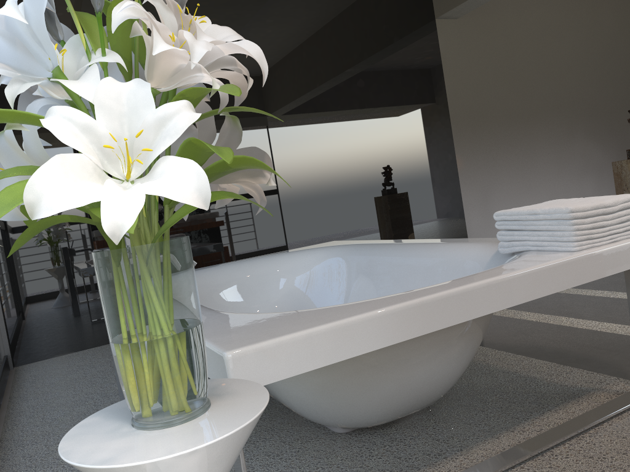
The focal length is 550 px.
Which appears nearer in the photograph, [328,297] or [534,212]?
[534,212]

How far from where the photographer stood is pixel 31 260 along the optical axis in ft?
12.0

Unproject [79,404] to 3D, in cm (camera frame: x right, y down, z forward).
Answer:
(-110, 82, 256)

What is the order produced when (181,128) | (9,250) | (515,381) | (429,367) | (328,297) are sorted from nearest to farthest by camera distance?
(181,128) → (429,367) → (515,381) → (328,297) → (9,250)

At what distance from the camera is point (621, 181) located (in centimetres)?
403

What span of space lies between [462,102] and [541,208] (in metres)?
4.02

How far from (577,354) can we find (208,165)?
6.07 ft

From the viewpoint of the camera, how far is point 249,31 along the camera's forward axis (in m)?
4.40

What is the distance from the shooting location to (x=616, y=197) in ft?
5.33

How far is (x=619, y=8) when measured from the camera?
6518 millimetres

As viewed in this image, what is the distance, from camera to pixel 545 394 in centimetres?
183

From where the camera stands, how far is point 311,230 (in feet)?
15.1

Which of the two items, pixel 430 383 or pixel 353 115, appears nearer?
pixel 430 383

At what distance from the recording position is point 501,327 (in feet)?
8.82

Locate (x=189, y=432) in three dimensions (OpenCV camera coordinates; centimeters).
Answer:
(-17, 27, 74)

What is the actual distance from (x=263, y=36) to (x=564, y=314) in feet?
10.3

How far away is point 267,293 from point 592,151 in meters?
4.91

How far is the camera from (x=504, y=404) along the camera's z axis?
1.80 meters

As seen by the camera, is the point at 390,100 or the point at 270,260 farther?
the point at 390,100

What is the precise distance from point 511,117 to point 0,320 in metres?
4.94

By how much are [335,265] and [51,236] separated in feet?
6.83

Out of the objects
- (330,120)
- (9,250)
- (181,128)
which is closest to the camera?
(181,128)

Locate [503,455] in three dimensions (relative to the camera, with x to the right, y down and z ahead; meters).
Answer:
(0.50, 0.59, 1.44)
